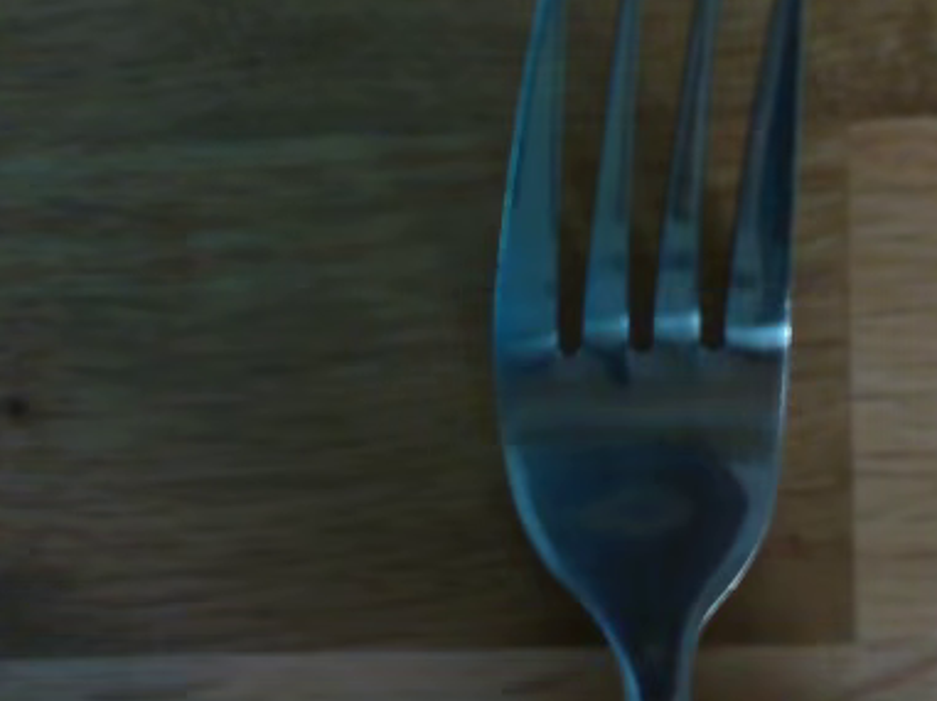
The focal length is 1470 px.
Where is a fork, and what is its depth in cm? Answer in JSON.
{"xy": [643, 446], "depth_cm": 14.0}
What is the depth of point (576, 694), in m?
0.148
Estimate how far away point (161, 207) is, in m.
0.146
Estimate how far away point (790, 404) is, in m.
0.146
